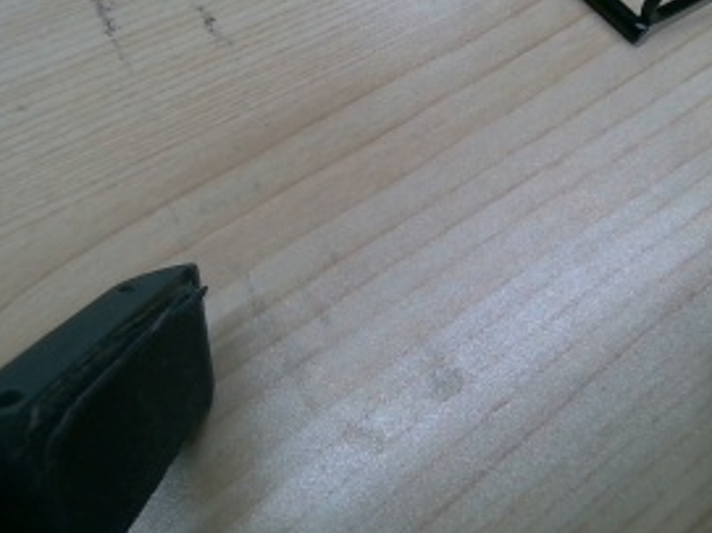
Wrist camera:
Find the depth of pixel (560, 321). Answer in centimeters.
around 9.9cm
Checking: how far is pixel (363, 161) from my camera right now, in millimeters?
around 119mm
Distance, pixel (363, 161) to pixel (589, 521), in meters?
around 0.078m
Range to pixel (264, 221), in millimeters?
around 116mm
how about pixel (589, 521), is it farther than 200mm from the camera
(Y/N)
N
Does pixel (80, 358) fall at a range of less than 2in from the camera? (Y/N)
N
